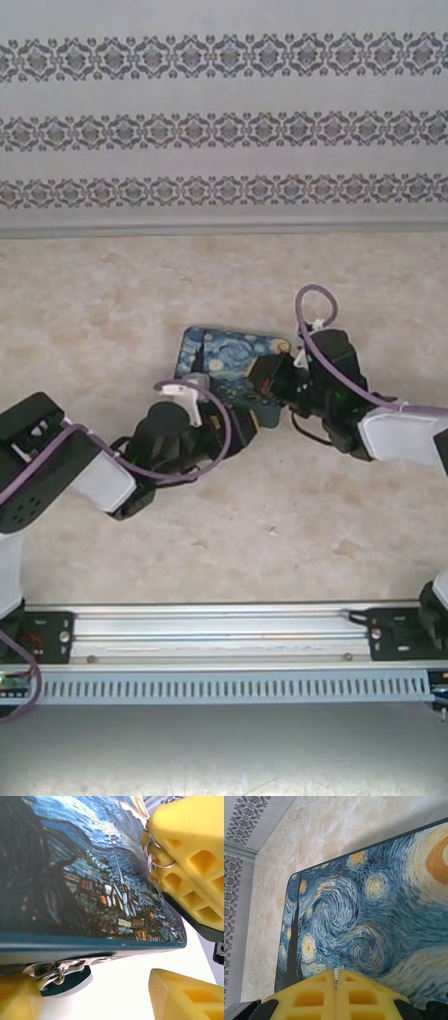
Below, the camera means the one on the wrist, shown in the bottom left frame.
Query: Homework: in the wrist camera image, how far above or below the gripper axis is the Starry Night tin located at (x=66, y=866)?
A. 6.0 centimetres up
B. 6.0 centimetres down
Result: A. 6.0 centimetres up
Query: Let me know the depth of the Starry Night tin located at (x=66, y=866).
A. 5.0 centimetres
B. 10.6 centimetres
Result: A. 5.0 centimetres
